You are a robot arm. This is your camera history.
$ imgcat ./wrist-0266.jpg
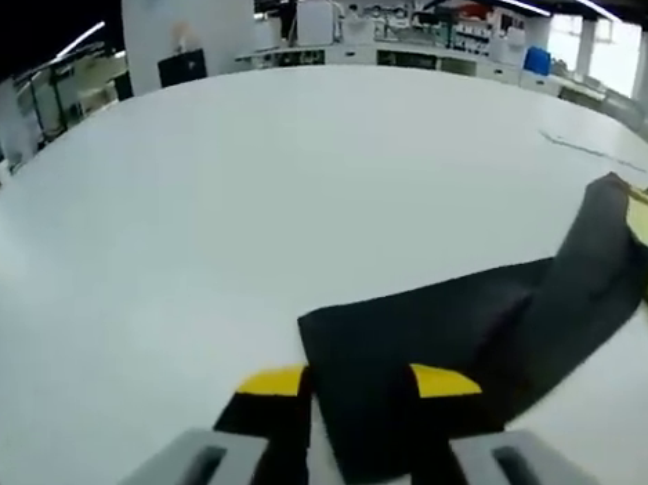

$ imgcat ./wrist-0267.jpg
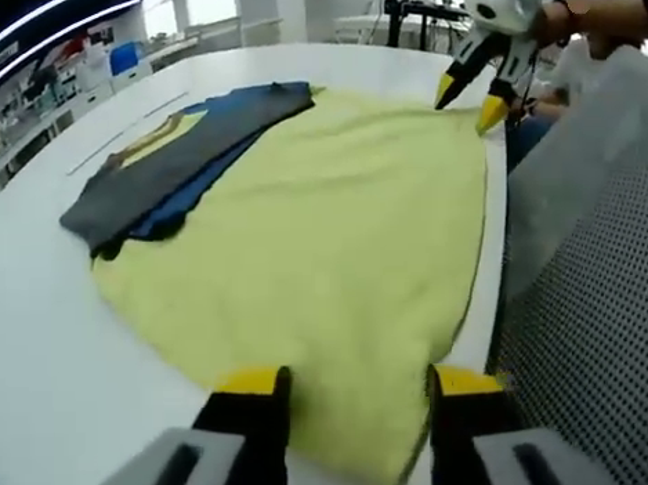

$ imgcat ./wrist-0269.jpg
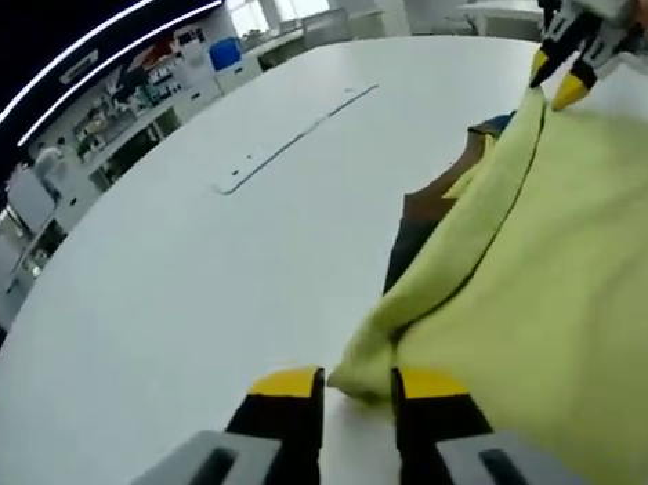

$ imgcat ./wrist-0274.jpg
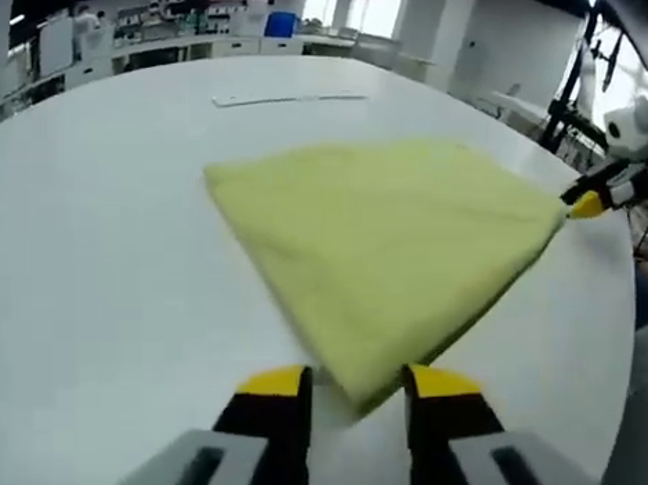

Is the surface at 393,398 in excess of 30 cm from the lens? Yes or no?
no
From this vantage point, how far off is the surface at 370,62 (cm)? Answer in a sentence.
From the lens, the surface at 370,62 is about 233.5 cm away.
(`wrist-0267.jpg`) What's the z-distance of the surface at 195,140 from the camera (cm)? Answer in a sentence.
The surface at 195,140 has a depth from the camera of 29.9 cm.
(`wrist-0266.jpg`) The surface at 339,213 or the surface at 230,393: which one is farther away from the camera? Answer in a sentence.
Of the two, the surface at 339,213 and the surface at 230,393, the farther is the surface at 339,213.
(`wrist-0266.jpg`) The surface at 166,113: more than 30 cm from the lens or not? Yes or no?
yes
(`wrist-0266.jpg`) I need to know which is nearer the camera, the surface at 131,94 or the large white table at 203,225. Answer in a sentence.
Depth-wise, of the surface at 131,94 and the large white table at 203,225, the nearer is the large white table at 203,225.
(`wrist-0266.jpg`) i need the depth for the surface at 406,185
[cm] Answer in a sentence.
The camera's distance to the surface at 406,185 comes out to 24.5 cm.
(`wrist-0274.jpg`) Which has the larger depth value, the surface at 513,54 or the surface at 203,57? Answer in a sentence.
Between the surface at 203,57 and the surface at 513,54, the one that lies farther from the camera is the surface at 513,54.
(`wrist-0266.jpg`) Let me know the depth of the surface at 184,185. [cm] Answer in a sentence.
The surface at 184,185 has a depth from the camera of 27.7 cm.
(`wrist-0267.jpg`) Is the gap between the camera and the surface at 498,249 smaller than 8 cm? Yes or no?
no
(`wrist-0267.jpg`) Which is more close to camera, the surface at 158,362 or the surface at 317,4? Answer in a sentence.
Between the surface at 158,362 and the surface at 317,4, the one more in the foreground is the surface at 158,362.
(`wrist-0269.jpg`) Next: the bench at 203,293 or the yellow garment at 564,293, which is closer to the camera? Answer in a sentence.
In the comparison between the bench at 203,293 and the yellow garment at 564,293, the closer to the camera is the yellow garment.
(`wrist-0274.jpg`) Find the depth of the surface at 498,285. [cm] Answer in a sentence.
The surface at 498,285 lies at roughly 18.2 cm from the camera.
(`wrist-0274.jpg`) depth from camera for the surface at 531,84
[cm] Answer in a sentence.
From the lens, the surface at 531,84 is about 330.9 cm away.
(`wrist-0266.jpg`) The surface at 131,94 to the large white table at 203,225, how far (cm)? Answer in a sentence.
The estimated distance from the large white table at 203,225 to the surface at 131,94 is 300.2 cm.
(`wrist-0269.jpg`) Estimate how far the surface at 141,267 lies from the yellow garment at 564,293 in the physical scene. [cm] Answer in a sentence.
The vector from the yellow garment at 564,293 to the surface at 141,267 has a length of 39.0 cm.
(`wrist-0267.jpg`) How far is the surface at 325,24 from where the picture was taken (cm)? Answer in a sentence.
The surface at 325,24 has a depth from the camera of 410.4 cm.
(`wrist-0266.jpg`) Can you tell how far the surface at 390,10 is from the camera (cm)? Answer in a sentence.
In camera coordinates, the surface at 390,10 has a depth of 465.5 cm.
